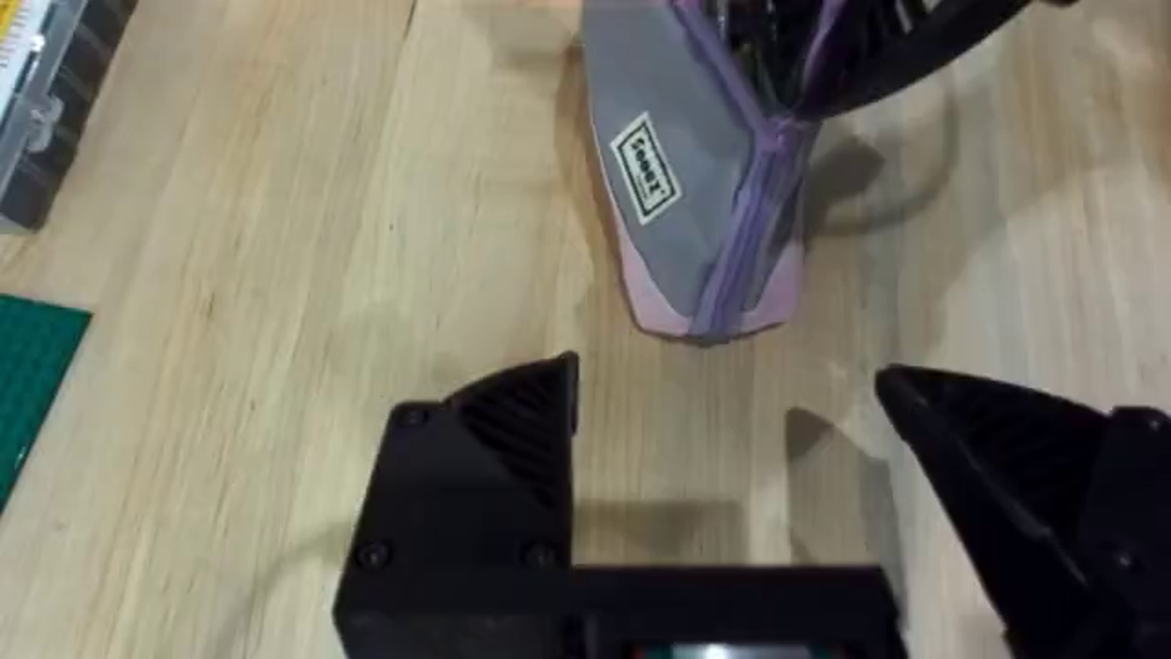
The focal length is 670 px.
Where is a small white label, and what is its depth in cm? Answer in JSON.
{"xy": [652, 183], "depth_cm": 25.4}
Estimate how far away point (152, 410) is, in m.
0.27
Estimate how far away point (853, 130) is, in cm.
33.0
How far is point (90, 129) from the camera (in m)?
0.31
